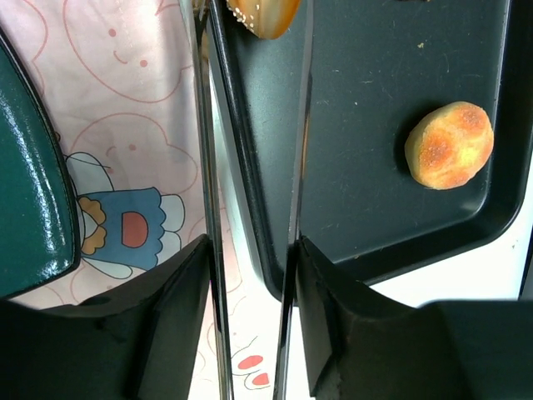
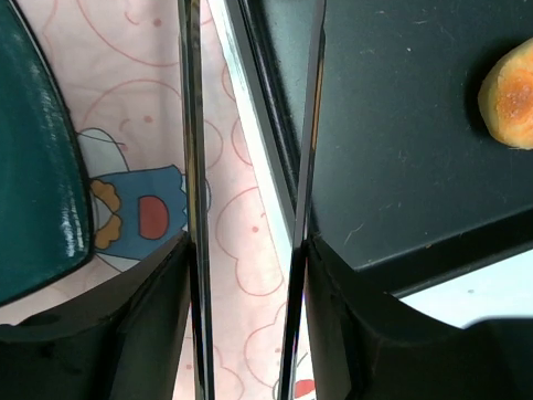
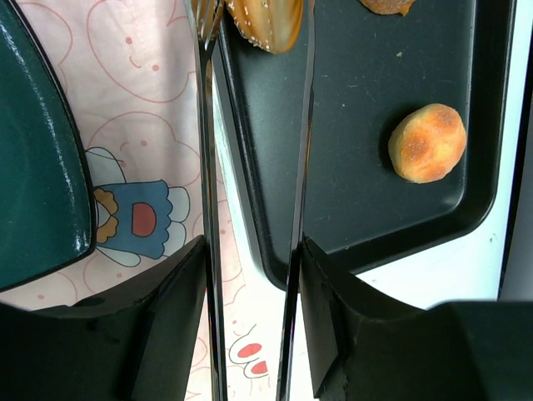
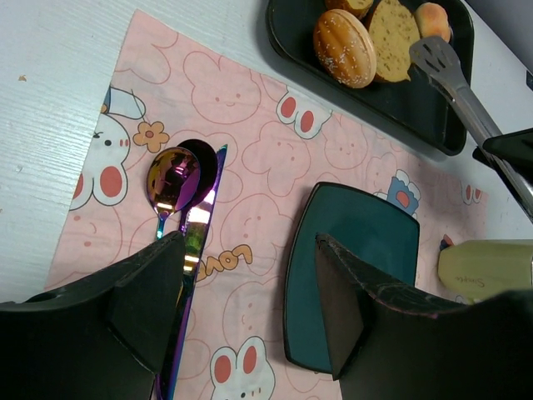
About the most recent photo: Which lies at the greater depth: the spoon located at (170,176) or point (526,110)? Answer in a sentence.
Point (526,110) is more distant.
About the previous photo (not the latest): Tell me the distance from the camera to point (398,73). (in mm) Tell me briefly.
About 265 millimetres from the camera.
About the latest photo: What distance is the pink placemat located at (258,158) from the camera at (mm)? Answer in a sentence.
That's 307 millimetres.
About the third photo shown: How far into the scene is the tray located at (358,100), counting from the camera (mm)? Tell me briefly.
Approximately 262 millimetres.
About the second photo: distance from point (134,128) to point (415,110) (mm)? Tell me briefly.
About 165 millimetres.
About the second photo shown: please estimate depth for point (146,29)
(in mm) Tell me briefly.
Estimated at 218 millimetres.
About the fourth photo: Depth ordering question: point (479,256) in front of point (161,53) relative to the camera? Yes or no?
No
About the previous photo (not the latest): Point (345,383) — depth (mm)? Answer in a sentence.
That's 69 millimetres.
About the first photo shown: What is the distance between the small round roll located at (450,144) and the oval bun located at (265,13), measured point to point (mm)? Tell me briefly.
Close to 152 millimetres.
